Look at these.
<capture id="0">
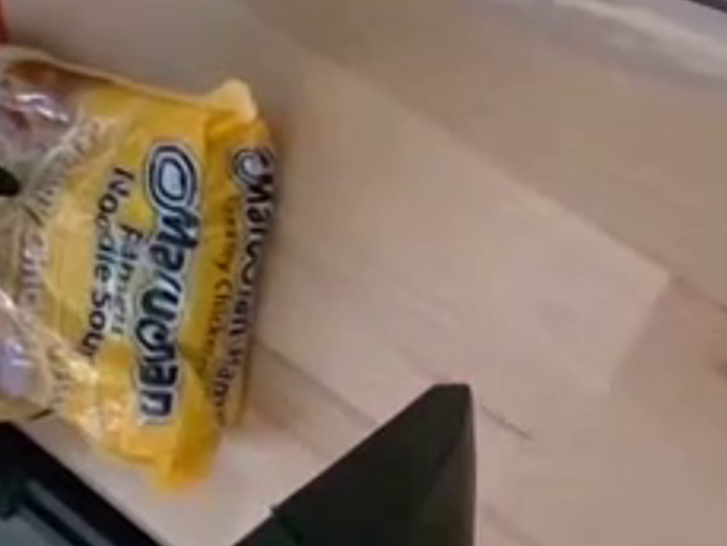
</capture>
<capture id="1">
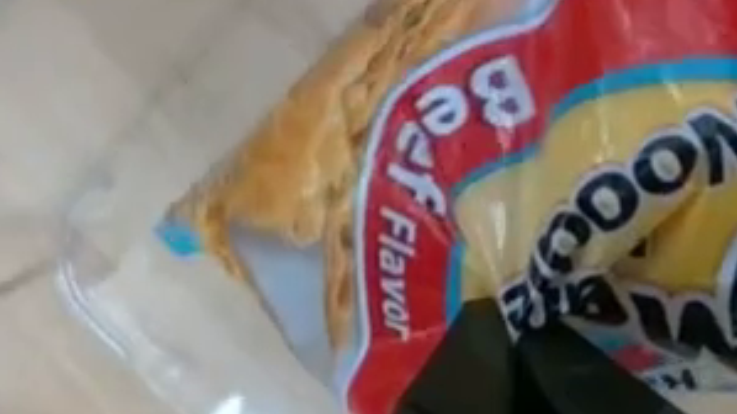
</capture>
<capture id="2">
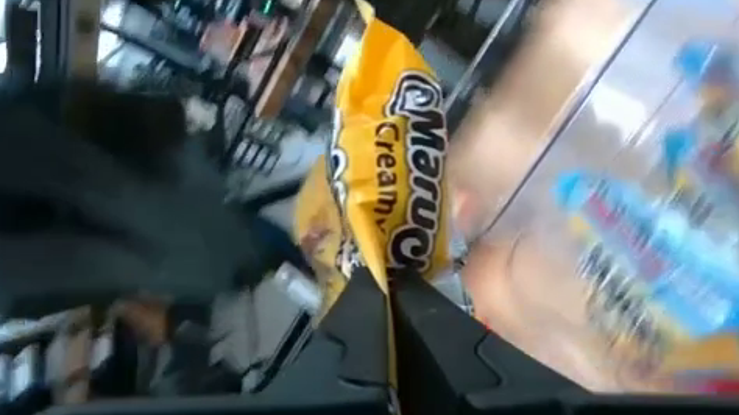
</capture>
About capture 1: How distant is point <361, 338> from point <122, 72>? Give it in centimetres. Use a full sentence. The segment joining point <122, 72> and point <361, 338> has a length of 13.8 cm.
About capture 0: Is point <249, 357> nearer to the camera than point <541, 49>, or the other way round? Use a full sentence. Checking point <541, 49> against point <249, 357>, the one with less depth is point <541, 49>.
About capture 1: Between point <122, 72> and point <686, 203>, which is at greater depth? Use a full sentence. Of point <122, 72> and point <686, 203>, the one with the larger depth is point <122, 72>.
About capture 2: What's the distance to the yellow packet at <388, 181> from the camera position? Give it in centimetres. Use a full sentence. The estimated depth of the yellow packet at <388, 181> from the camera is 11.0 cm.
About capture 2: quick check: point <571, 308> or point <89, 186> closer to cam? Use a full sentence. Looking at point <571, 308> and point <89, 186>, what sits nearer the lens is point <89, 186>.
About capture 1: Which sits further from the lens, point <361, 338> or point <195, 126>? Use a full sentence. Comparing point <195, 126> with point <361, 338>, the object at greater depth is point <195, 126>.
